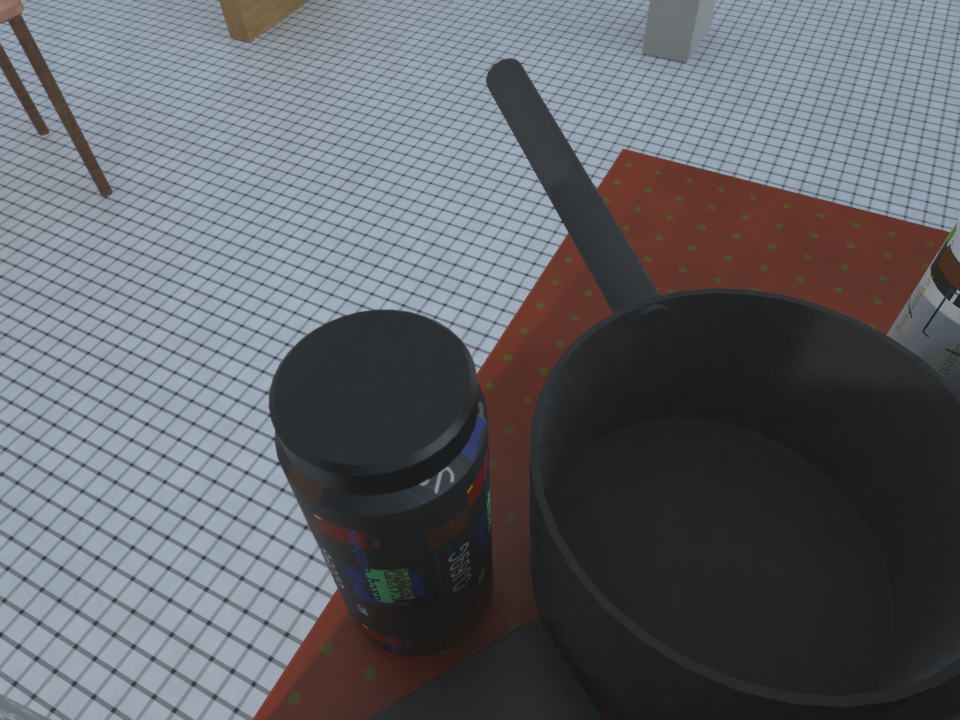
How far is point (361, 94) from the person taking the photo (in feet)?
6.595

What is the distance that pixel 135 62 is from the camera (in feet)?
7.097

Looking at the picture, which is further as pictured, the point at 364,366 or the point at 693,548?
the point at 693,548

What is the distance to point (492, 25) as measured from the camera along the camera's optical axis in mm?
2252

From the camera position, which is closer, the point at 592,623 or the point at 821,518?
the point at 592,623

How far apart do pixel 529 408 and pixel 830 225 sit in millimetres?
257

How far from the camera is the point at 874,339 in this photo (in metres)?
0.294

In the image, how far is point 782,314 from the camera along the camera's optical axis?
31.2 cm

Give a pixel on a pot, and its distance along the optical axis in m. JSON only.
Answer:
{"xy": [734, 489], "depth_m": 0.351}

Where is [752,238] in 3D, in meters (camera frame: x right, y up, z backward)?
(0.182, 0.081, -0.475)

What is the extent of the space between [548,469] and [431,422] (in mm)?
140

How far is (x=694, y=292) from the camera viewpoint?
12.25 inches

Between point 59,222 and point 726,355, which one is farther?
point 59,222

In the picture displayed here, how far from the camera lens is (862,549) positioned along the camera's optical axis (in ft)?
1.080

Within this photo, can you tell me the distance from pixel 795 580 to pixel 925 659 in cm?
6.8

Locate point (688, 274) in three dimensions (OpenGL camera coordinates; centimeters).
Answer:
(13.3, 5.5, -45.5)

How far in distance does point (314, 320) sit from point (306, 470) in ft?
4.245

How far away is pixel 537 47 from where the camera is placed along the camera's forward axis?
84.81 inches
